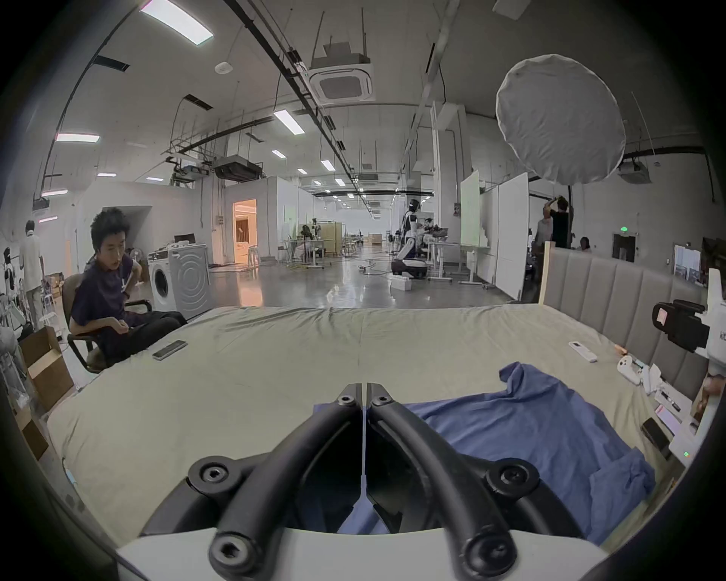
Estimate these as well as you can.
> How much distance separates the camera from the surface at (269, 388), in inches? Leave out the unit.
18.6
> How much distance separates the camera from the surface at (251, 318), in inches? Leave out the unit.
36.0
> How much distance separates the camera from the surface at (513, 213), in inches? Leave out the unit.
97.6
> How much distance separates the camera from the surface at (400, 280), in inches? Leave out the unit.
130.8
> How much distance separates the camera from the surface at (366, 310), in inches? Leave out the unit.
40.9
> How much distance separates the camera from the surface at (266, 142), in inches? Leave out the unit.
224.7
